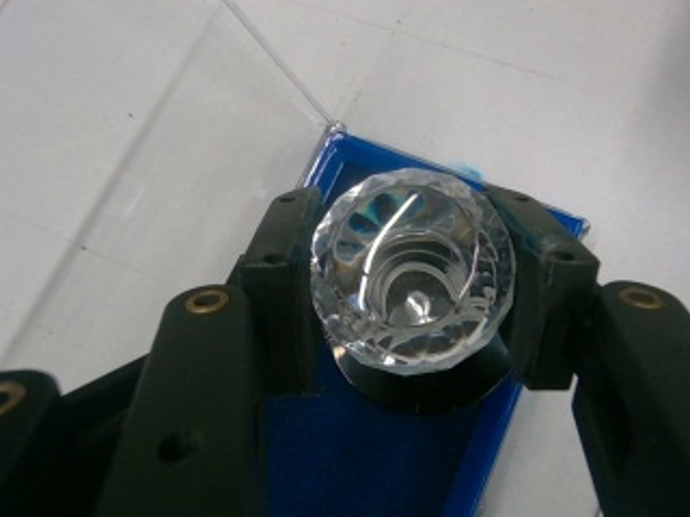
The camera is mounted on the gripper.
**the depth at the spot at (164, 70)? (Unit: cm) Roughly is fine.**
19 cm

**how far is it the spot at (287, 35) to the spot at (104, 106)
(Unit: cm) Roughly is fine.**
8 cm

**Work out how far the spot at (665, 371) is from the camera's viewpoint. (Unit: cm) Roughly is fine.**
6 cm

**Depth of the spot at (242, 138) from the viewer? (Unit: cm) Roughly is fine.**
17 cm

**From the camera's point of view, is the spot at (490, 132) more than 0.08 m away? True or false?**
True

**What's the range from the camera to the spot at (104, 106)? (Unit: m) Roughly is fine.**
0.19 m

